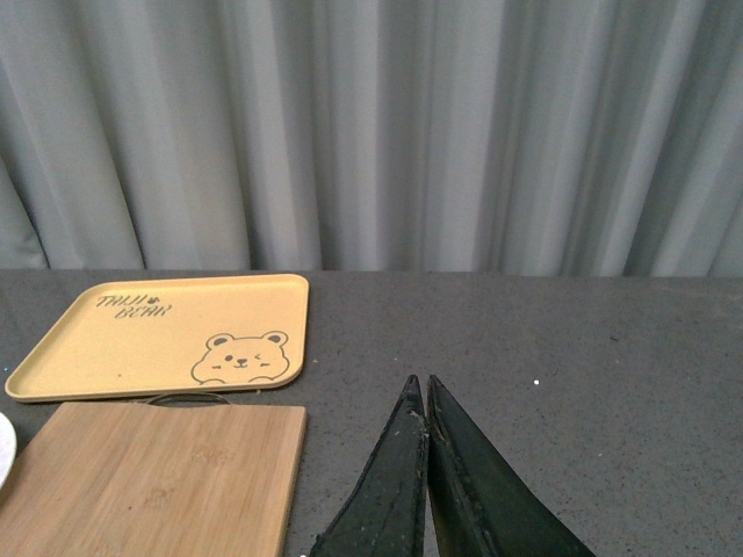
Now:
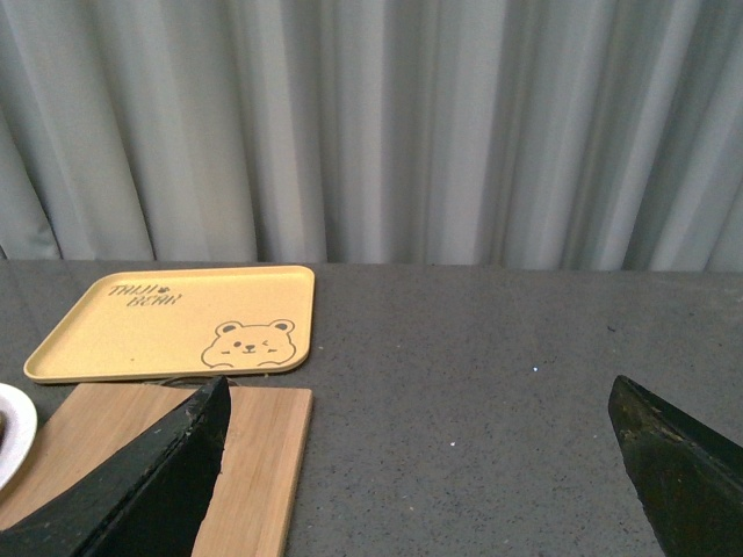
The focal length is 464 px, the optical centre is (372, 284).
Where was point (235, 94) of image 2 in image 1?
[225, 98]
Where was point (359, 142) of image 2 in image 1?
[353, 146]
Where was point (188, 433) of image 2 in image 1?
on the gripper
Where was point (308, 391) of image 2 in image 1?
[301, 409]
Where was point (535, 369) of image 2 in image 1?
[537, 382]
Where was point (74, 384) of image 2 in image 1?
[58, 403]
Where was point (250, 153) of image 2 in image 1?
[241, 159]
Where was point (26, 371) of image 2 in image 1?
[7, 390]
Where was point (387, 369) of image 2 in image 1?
[383, 384]
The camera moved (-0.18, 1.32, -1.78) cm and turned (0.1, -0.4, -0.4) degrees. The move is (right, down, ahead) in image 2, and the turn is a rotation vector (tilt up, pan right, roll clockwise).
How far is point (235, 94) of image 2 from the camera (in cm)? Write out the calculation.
Same point in image 1: (225, 98)
Lens distortion: small
Corrected for the turn = (225, 98) rotated by (-0.1, 0.4, 0.4) degrees = (230, 98)
Shift in x = 230 - 235 = -5 px, too small to triangulate
Depth by eye ≈ 63.5 cm
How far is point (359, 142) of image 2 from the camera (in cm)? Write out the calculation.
Same point in image 1: (353, 146)
Lens distortion: small
Corrected for the turn = (353, 146) rotated by (-0.1, 0.4, 0.4) degrees = (357, 147)
Shift in y = 147 - 142 = 5 px, too small to triangulate
Depth by eye ≈ 66.5 cm
